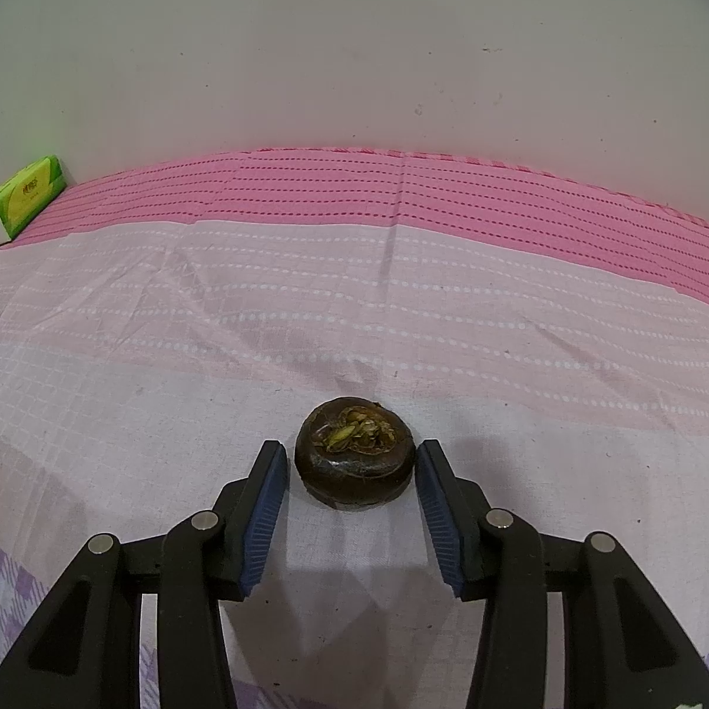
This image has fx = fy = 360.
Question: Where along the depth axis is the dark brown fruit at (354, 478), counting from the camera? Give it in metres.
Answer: Roughly 0.102 m.

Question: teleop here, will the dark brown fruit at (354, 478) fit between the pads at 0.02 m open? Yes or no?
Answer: No.

